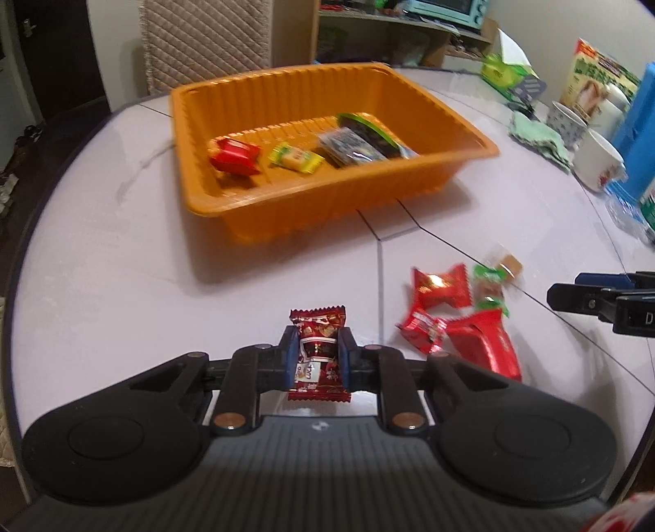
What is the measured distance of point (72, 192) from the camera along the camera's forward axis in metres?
0.26

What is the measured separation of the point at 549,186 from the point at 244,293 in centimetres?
43.3

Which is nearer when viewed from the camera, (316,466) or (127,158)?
(316,466)

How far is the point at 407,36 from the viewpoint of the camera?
1051 mm

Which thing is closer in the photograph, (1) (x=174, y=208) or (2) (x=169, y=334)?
(2) (x=169, y=334)

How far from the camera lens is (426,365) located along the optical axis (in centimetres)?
9.4

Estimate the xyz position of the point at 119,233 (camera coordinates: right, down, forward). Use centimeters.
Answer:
(-18.2, -2.3, 23.3)

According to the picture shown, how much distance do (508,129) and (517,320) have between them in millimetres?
397

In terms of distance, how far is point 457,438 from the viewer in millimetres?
50

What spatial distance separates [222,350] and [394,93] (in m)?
0.34

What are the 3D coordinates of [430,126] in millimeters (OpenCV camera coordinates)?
(123, -148, 303)

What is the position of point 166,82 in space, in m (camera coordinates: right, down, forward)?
(-0.523, -0.603, 0.814)

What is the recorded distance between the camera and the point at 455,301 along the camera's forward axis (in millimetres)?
207

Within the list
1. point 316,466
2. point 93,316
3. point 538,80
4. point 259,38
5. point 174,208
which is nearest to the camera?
point 316,466

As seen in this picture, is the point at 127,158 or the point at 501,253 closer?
the point at 501,253

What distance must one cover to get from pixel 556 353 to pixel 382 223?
7.92 inches

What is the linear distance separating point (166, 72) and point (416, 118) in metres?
0.91

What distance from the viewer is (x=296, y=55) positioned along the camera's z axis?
3.053ft

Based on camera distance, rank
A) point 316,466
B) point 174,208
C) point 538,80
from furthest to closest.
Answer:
point 538,80 > point 174,208 > point 316,466

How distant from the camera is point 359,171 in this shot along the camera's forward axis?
0.638 feet

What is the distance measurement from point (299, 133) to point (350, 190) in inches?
5.98

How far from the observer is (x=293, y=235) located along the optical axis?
0.810 ft

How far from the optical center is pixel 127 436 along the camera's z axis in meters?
0.05
